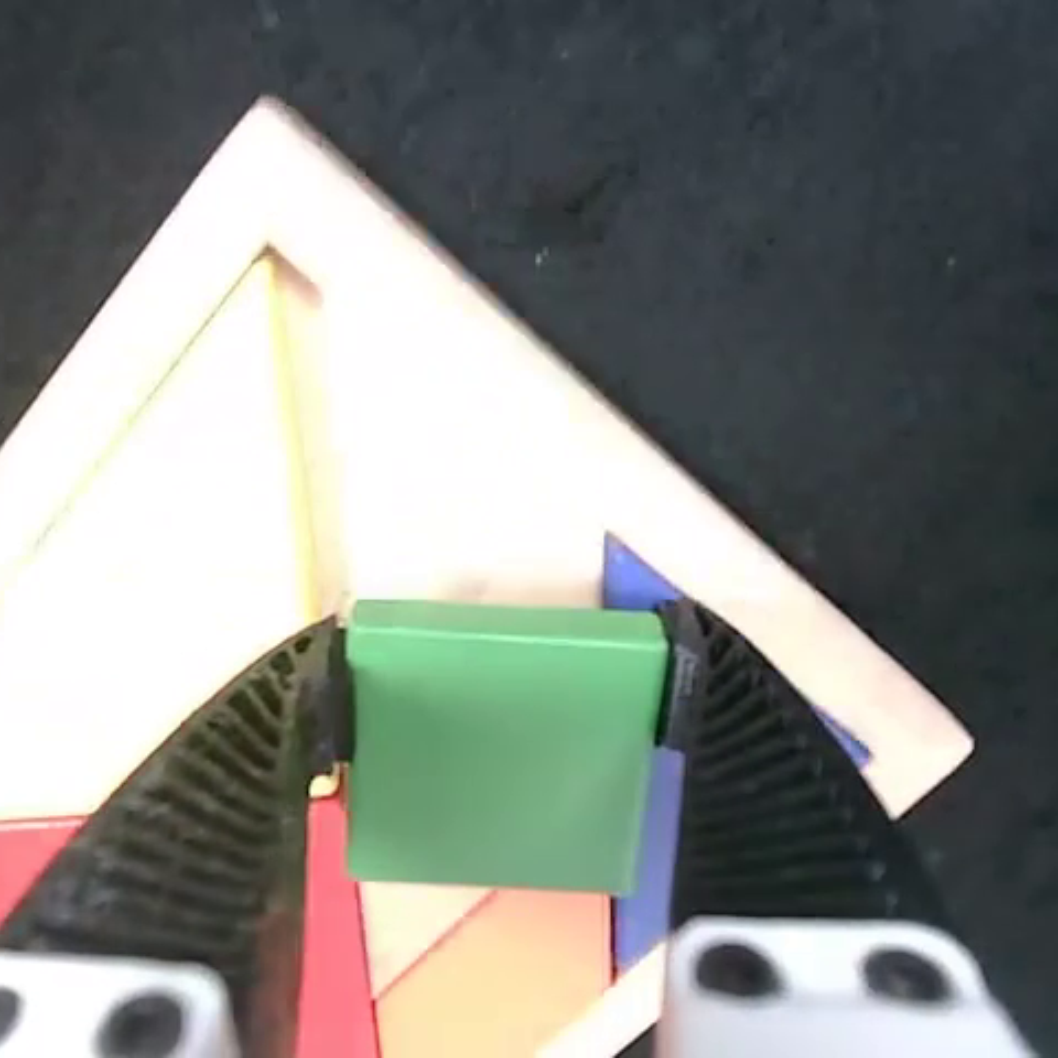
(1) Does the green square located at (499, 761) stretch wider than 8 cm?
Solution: Nope.
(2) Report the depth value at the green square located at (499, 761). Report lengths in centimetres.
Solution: Somewhere near 12.6 cm.
